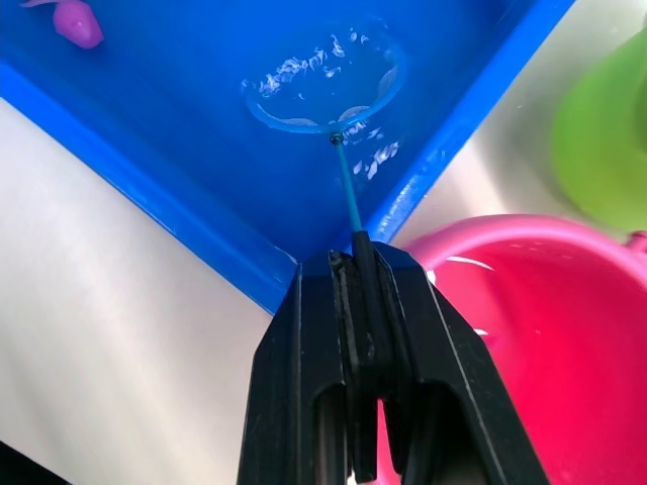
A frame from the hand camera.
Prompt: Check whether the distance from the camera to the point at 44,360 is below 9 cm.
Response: Nope.

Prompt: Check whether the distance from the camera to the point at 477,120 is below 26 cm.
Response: Yep.

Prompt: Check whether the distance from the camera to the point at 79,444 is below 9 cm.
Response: Nope.

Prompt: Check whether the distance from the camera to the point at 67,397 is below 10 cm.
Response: Nope.

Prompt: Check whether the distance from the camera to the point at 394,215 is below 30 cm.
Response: Yep.

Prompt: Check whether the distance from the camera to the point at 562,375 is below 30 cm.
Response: Yep.

